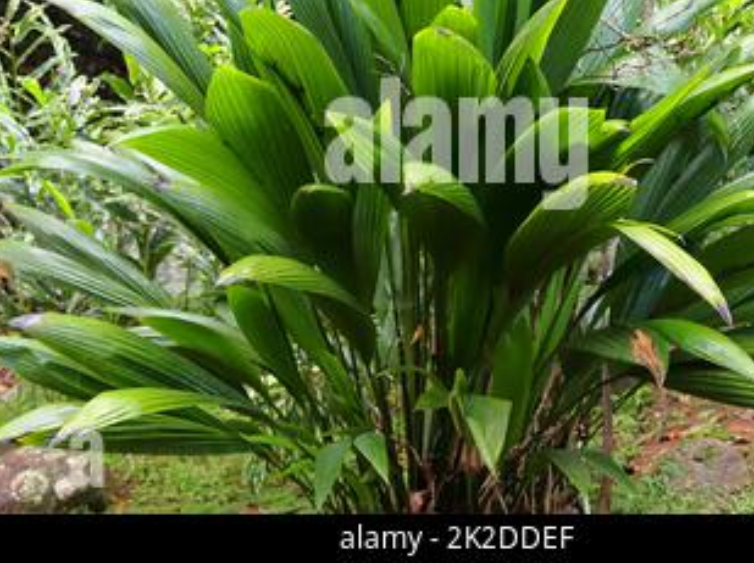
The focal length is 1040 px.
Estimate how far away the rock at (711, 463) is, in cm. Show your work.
Endpoints: (672, 469), (751, 469)
Physical size ≈ 18.5 cm
Size in the image = 751 − 672 = 79 px
Depth = focal length × physical size / size in the image = 1040 × 18.5 / 79 = 243.5 cm
